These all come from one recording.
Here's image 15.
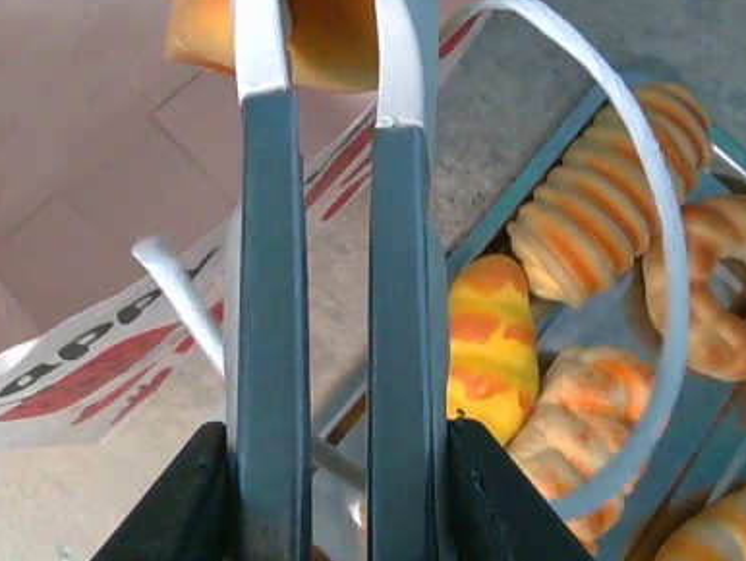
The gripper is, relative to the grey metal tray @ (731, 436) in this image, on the left.
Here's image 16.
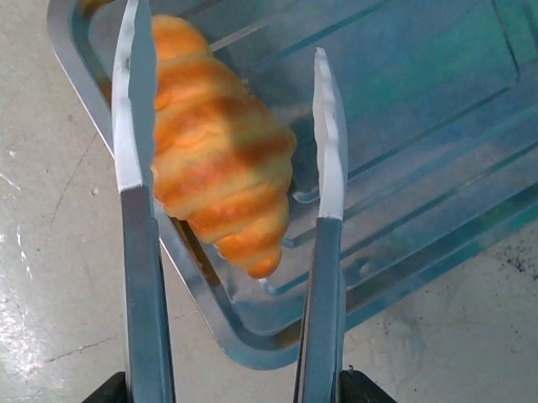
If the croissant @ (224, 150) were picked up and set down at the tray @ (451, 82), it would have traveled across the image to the right.
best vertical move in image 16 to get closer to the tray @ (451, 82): up
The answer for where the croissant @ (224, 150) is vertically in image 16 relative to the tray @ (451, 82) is down.
